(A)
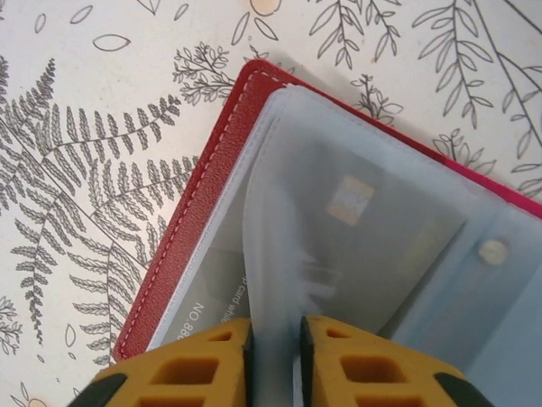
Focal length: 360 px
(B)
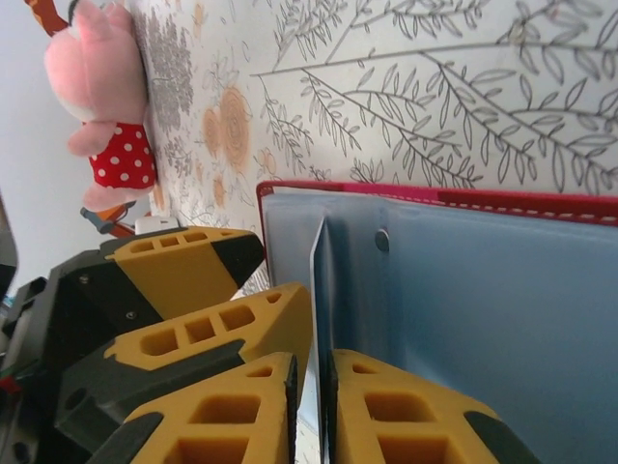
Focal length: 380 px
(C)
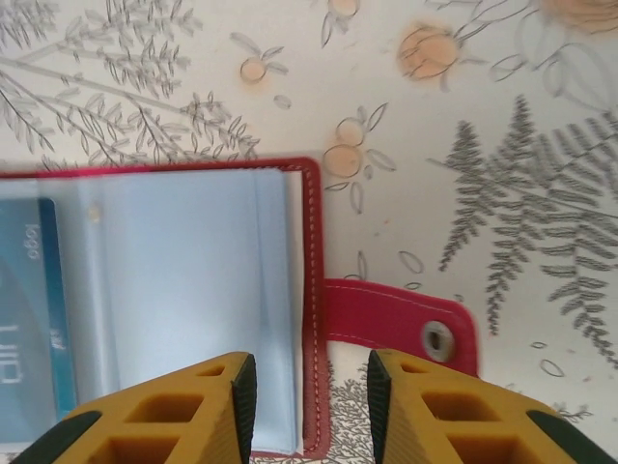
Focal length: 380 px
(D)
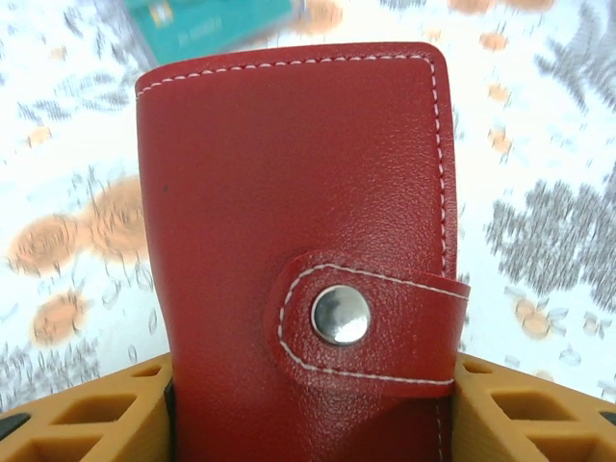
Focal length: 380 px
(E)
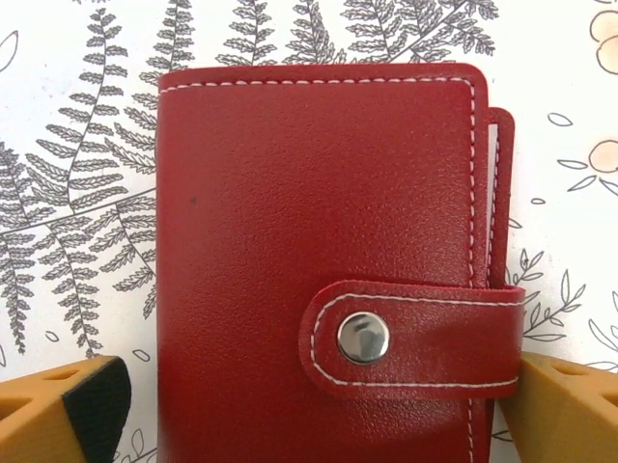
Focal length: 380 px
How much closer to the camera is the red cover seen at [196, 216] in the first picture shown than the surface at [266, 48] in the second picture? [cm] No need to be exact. 5 cm
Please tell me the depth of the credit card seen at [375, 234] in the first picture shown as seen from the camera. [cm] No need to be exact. Approx. 9 cm
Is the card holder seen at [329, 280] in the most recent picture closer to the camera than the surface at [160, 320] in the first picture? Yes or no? Yes
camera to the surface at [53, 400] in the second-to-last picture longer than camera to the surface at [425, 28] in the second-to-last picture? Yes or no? No
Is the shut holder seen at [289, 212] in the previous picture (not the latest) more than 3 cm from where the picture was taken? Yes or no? Yes
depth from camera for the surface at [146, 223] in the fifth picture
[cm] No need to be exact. Approx. 10 cm
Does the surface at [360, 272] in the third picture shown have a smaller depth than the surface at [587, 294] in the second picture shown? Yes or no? No
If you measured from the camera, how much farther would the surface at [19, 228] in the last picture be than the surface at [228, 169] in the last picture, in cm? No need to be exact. Approx. 3 cm
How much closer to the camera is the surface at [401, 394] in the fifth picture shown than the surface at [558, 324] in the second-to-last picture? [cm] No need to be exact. 10 cm
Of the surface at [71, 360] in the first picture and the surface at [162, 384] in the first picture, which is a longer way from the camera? The surface at [71, 360] in the first picture
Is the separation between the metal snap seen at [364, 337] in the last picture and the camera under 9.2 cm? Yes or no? Yes
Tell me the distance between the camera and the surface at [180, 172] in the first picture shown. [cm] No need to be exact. Approx. 11 cm
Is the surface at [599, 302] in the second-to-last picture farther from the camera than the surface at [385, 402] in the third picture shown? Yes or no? Yes
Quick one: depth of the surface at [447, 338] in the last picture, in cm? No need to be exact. Approx. 7 cm
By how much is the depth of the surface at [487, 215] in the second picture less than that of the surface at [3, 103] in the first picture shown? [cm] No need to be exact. 4 cm
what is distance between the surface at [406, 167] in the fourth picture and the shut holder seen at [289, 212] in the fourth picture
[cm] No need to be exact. Approx. 2 cm
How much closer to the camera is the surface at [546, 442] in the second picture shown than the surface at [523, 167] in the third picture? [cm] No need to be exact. 5 cm
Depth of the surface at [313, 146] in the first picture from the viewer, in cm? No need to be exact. Approx. 9 cm
